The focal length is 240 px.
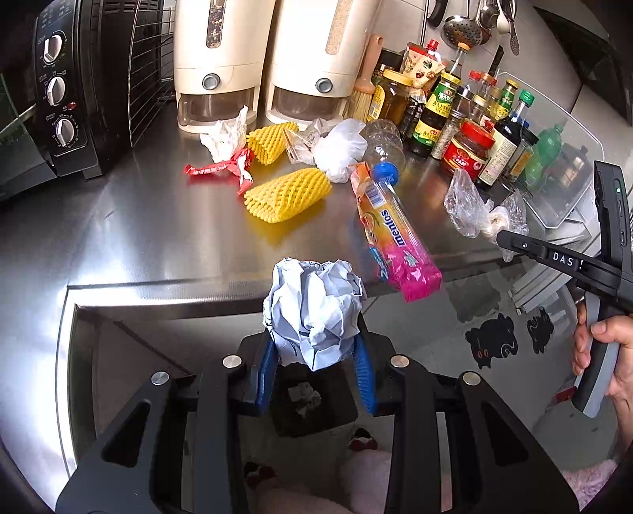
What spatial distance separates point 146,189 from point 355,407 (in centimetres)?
62.6

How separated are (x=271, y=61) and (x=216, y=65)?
0.115 m

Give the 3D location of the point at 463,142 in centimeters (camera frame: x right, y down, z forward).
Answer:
(26.7, -20.4, 34.6)

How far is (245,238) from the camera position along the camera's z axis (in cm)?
22.2

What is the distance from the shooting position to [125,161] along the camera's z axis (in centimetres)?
26.5

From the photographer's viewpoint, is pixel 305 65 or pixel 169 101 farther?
pixel 169 101

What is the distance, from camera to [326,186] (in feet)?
0.871

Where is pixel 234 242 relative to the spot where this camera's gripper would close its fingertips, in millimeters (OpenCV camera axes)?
(-76, -47, 86)

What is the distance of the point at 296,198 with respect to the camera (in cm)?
23.5

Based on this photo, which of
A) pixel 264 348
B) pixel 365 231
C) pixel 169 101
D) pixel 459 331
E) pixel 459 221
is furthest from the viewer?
pixel 459 331

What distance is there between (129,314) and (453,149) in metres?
0.529

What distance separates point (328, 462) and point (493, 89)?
1286 mm

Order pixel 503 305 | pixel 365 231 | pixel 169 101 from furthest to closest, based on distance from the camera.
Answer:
1. pixel 503 305
2. pixel 169 101
3. pixel 365 231

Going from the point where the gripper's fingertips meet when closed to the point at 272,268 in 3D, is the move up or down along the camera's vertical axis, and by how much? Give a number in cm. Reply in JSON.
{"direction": "up", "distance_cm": 2.3}

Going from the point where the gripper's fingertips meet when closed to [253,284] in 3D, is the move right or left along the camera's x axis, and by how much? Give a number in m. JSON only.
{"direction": "left", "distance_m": 0.052}

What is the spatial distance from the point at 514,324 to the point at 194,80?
198.5 cm

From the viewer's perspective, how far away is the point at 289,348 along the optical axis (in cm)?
9.3

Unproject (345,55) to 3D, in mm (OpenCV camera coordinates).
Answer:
(44, -308, 279)

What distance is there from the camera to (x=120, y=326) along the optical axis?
0.245 m

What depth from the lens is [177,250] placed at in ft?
0.653

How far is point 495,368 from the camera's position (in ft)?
3.326

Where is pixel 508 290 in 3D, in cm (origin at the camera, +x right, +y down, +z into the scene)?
(145.1, 26.9, 140.6)

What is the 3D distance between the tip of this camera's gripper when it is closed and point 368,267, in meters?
0.114

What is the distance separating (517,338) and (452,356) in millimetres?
681

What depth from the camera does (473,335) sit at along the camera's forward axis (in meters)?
1.129

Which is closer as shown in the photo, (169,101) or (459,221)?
(459,221)

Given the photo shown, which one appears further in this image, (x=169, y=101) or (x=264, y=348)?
(x=169, y=101)
